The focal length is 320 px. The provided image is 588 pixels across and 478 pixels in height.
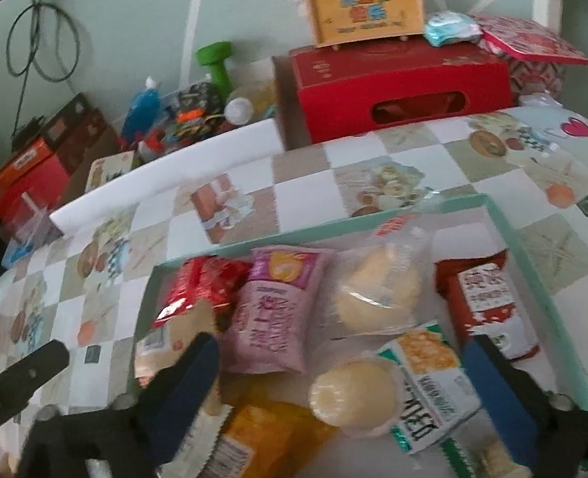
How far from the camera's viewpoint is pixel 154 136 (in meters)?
0.526

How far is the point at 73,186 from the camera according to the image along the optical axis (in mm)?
481

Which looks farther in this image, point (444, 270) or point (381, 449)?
point (444, 270)

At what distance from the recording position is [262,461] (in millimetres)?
127

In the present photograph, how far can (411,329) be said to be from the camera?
6.58 inches

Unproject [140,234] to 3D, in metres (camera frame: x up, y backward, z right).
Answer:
(0.005, -0.336, -0.178)

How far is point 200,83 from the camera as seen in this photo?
0.559 metres

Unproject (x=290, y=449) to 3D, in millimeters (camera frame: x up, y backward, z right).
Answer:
(-110, -141, -6)

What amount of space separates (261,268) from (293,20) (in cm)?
53.7

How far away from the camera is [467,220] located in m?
0.228

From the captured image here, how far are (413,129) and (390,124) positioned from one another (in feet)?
0.282

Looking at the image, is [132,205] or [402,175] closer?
[402,175]

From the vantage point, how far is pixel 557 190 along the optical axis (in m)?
0.215

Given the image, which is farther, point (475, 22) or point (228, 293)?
point (475, 22)

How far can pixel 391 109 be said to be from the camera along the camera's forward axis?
0.402 meters

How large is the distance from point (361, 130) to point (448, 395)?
0.362 meters

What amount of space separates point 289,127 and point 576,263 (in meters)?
0.430
